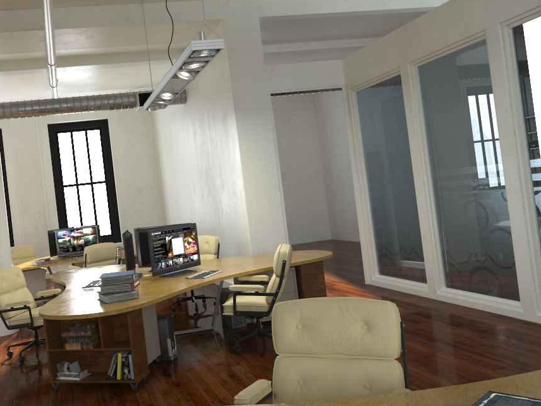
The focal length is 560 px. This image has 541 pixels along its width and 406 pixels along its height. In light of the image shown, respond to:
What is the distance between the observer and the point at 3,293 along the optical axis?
5989 mm

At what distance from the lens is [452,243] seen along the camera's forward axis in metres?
7.20

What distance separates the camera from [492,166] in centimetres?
645

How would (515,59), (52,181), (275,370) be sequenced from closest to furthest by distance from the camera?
1. (275,370)
2. (515,59)
3. (52,181)

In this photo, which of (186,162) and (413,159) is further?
(186,162)

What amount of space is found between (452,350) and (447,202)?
2298 millimetres

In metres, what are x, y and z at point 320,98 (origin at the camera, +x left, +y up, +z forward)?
(-1.34, 2.88, 15.94)

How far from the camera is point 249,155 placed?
826 centimetres

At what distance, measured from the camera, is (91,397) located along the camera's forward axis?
4.62 m

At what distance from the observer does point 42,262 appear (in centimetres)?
930

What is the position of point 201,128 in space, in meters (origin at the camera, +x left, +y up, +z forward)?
(1.24, 1.35, 10.03)

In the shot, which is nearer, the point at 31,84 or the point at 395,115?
the point at 395,115

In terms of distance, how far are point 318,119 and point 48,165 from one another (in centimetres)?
752

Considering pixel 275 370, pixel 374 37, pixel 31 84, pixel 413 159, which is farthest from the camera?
pixel 374 37

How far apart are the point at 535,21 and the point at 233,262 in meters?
3.95

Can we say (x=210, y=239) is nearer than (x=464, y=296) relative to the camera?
No

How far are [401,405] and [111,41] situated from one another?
7.45 meters

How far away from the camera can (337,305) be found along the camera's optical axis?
2.86m

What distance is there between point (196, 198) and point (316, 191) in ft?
19.4

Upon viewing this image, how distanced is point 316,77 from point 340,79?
39cm

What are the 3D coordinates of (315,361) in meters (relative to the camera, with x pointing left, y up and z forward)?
(-0.21, -0.77, 2.84)

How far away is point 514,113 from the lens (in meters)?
6.01

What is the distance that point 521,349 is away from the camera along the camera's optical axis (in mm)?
5269
